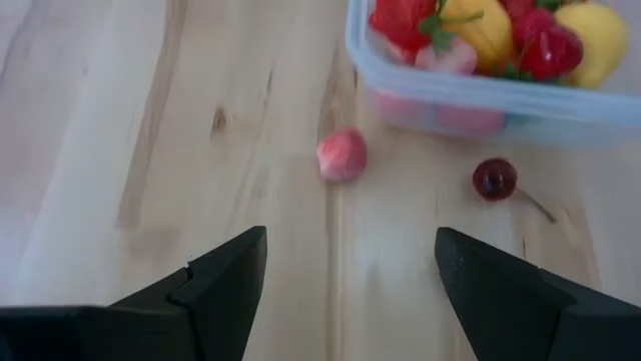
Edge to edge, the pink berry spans 2.7 cm.
